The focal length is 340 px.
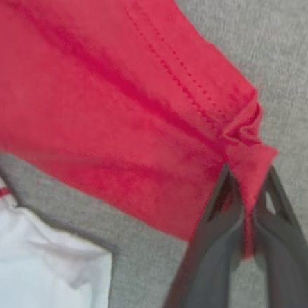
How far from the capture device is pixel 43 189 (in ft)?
0.509

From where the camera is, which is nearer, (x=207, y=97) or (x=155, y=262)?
(x=207, y=97)

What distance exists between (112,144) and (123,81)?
0.024 m

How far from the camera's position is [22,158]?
15.0cm

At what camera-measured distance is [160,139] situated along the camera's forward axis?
0.134 metres

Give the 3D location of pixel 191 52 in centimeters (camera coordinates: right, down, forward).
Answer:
(1.4, -3.8, 12.9)

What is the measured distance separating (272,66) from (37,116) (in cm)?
9.4

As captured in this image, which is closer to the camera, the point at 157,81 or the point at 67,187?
the point at 157,81

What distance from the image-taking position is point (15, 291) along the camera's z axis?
16.1cm

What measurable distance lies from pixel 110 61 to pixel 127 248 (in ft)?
0.250

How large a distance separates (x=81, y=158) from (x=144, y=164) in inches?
0.96

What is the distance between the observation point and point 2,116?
14.7 centimetres

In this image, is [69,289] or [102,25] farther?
[69,289]

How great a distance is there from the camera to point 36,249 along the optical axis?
0.510 ft

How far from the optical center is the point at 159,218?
0.140 metres

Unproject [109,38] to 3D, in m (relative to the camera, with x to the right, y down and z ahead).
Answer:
(-0.016, -0.044, 0.133)

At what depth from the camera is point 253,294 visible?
0.452ft

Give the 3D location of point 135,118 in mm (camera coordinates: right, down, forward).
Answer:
(-7, -14, 137)

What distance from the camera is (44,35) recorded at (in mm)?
143

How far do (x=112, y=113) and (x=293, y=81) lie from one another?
72 millimetres

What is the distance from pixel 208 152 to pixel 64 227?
69 millimetres
